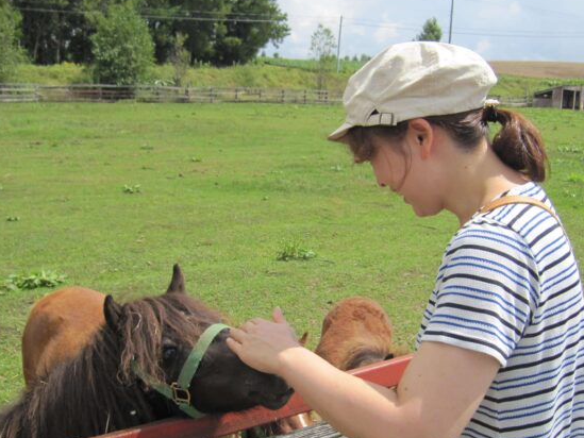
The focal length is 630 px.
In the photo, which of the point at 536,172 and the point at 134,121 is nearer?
the point at 536,172

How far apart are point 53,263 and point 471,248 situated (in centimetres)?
940

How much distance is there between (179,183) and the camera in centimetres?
1693

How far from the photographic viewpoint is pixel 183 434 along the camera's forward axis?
2.23 meters

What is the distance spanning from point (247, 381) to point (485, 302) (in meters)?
1.14

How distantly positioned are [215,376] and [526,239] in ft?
4.37

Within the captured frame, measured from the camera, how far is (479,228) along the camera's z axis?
135 centimetres

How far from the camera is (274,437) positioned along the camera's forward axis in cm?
276

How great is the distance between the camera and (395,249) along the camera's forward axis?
11.0 meters

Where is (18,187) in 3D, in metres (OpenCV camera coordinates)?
(-7.05, -0.81, 16.05)

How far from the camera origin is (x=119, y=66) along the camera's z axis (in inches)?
2014

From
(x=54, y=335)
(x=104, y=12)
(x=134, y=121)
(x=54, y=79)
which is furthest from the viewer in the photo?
(x=104, y=12)

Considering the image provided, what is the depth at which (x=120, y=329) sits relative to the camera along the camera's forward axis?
2548mm

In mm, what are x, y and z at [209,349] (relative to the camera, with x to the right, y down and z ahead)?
(-314, 493, 2350)

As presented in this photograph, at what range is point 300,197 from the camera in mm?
15725

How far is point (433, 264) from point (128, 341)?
8.10m

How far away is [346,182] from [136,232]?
291 inches

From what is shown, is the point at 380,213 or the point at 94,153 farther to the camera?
the point at 94,153

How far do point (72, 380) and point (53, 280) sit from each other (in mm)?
6363

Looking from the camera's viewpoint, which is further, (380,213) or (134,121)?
(134,121)

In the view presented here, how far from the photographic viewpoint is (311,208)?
1438 cm

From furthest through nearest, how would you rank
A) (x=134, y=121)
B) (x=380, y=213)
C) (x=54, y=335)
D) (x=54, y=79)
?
(x=54, y=79) > (x=134, y=121) > (x=380, y=213) > (x=54, y=335)

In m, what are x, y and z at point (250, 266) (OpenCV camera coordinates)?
(-0.65, 0.74, 9.78)
